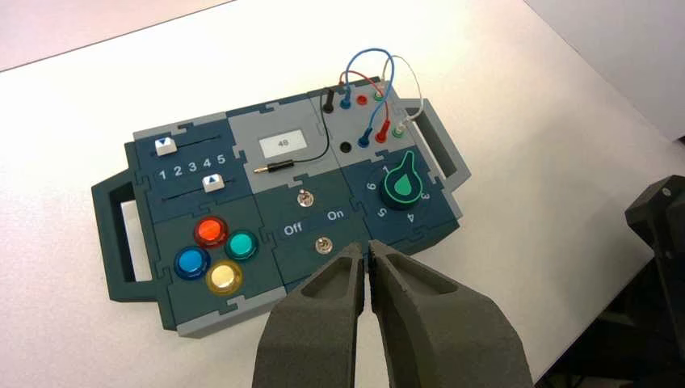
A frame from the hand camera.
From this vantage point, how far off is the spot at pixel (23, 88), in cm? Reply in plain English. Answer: In camera coordinates, the spot at pixel (23, 88) has a depth of 46.0 cm.
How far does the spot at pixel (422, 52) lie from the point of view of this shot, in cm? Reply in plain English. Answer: Relative to the camera, the spot at pixel (422, 52) sits at a depth of 59.3 cm.
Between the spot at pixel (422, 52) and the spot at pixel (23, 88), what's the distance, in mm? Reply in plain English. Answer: The spot at pixel (422, 52) and the spot at pixel (23, 88) are 585 mm apart.
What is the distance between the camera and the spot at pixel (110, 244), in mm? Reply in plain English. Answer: The spot at pixel (110, 244) has a depth from the camera of 320 mm.
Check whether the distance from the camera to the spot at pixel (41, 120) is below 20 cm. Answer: no
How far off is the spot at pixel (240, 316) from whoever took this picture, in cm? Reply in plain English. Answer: The estimated depth of the spot at pixel (240, 316) from the camera is 33.0 cm.
